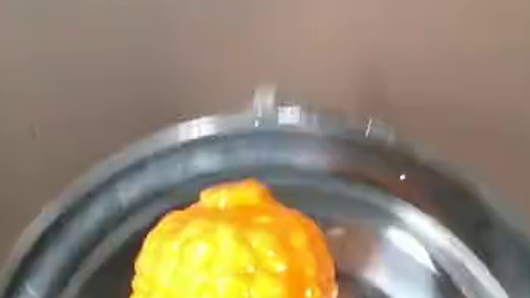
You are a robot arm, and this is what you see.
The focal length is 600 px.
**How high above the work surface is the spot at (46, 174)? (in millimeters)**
0 millimetres

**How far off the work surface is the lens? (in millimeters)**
349 millimetres

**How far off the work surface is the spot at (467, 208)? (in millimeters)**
137 millimetres

